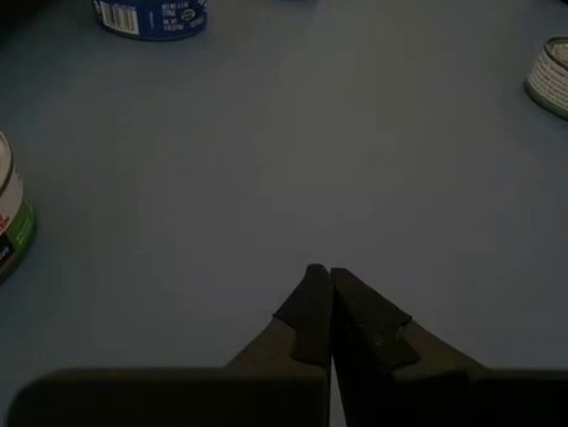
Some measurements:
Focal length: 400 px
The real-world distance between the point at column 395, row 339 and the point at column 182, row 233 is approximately 12.8 centimetres.
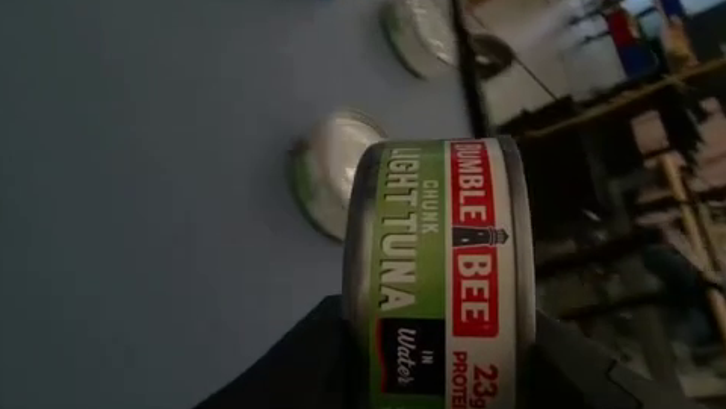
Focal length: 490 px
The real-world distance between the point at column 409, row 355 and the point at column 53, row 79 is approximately 21.4 centimetres.
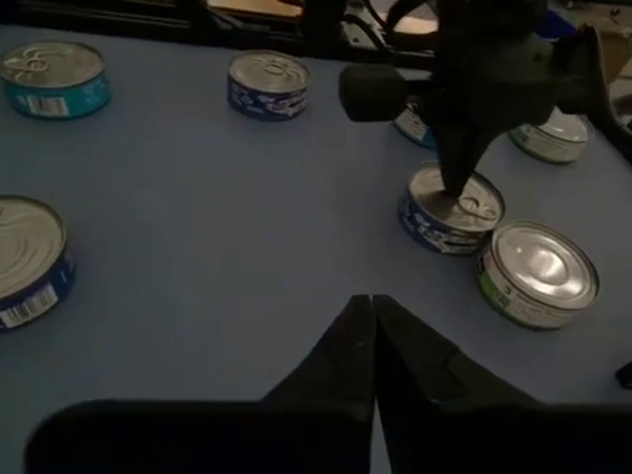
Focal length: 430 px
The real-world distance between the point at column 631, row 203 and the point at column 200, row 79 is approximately 48.8 centimetres.
